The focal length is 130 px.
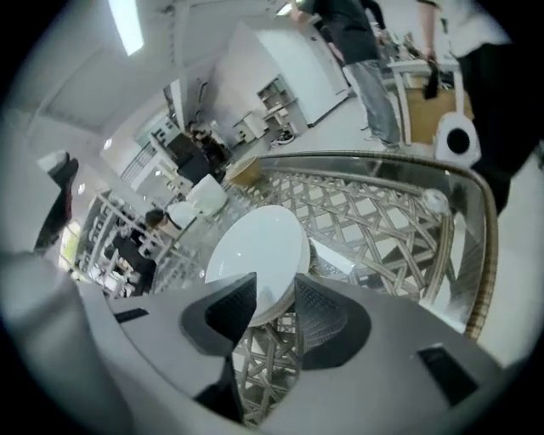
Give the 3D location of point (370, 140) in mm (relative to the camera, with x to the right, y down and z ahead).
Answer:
(1109, -838, 1177)

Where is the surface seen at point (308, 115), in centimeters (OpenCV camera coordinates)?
(72.0, -208.9, 235.1)

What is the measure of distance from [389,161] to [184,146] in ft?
26.43

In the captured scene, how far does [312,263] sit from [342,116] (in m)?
3.13

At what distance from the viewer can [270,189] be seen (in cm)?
28.9

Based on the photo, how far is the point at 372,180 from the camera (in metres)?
0.15

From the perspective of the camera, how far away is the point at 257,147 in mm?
2960

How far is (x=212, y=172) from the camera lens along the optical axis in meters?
2.22

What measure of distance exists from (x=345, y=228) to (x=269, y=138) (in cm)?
351.7

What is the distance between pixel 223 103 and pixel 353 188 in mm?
5405

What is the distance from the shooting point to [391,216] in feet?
0.37

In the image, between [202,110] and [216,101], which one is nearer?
[216,101]

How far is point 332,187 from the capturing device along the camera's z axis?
0.618 feet

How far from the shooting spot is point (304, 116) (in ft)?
7.88

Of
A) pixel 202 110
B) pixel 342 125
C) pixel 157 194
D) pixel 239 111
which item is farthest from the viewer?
pixel 202 110

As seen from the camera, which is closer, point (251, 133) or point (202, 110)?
point (251, 133)

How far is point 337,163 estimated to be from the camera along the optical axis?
20.7 cm

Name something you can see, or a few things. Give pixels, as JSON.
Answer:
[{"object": "white plate", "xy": [254, 247]}]
